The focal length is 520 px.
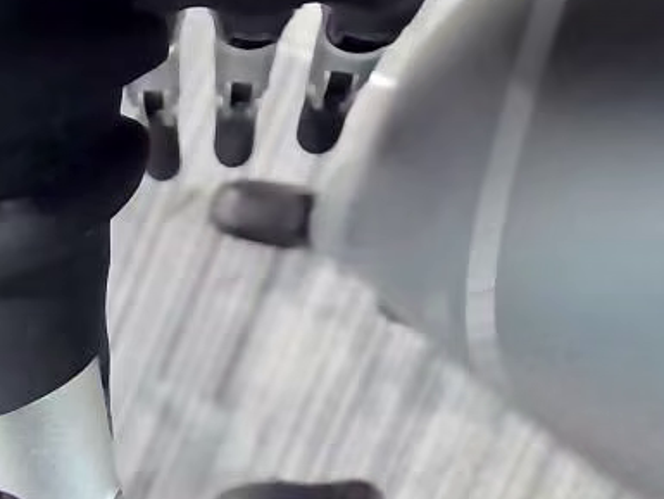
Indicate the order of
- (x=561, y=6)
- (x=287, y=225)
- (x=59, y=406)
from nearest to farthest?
(x=59, y=406) < (x=561, y=6) < (x=287, y=225)

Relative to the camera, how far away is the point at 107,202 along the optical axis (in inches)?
2.38

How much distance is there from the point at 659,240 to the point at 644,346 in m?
0.024

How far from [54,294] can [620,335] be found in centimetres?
11.3

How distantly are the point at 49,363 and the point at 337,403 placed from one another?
1.811ft

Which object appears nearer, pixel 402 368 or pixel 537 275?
pixel 537 275

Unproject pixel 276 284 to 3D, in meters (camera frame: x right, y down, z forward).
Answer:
(-0.063, 0.038, 0.581)

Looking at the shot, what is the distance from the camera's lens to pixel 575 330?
132 millimetres

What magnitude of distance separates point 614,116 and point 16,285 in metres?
0.112

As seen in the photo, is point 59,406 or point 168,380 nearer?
point 59,406

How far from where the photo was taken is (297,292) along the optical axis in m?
0.583

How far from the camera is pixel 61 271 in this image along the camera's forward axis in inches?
2.33

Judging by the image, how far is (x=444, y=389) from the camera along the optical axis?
1.965 ft

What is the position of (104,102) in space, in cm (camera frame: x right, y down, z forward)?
(-2.6, -1.7, 5.6)

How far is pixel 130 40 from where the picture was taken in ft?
0.187

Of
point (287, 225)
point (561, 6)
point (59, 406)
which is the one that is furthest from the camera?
point (287, 225)

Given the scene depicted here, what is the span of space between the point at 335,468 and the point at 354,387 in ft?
0.301

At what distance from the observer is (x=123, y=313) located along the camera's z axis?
57.8cm

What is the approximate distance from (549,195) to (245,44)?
0.079 m

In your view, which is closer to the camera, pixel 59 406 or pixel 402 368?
pixel 59 406

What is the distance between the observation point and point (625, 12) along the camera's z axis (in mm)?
111

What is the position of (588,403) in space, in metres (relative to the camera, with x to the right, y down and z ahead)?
(0.060, 0.037, 0.142)

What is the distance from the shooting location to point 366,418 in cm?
59.5
